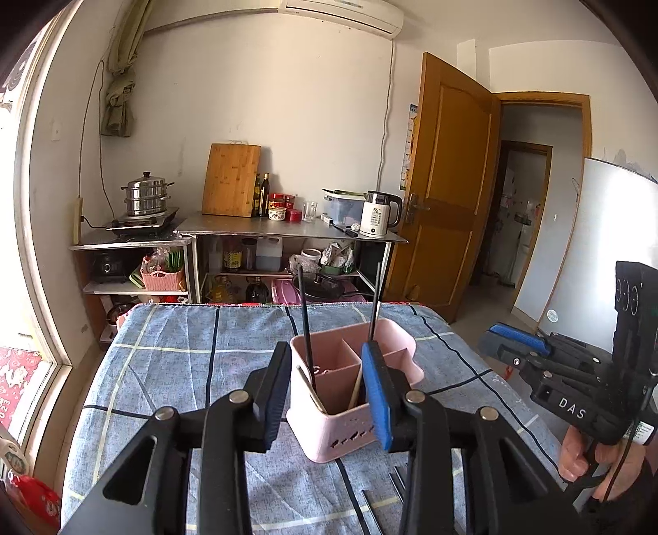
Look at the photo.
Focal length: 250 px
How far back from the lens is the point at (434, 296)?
69.0 inches.

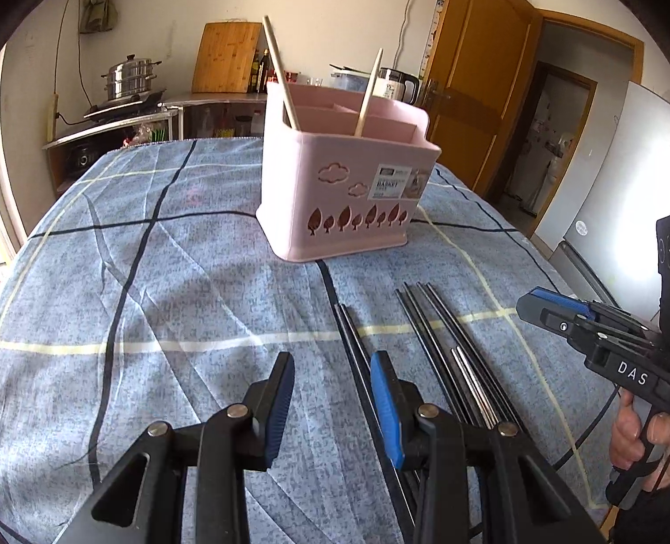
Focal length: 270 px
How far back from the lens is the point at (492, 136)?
54.5 inches.

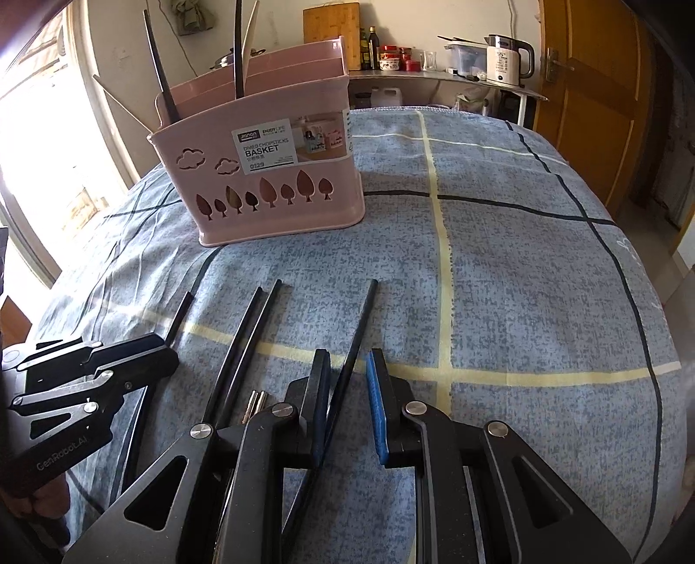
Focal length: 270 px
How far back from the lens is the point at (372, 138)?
12.0 inches.

